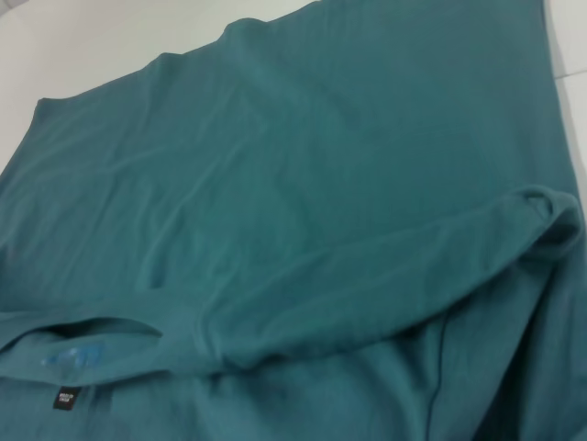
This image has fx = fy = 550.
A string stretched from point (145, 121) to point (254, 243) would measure 23.4 cm.
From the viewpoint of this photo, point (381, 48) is 41.7 cm away.
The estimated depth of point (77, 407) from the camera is 32.4 cm.
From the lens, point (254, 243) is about 34.0 cm away.
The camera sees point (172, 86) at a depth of 53.3 cm.
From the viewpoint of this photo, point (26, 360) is 37.4 cm away.
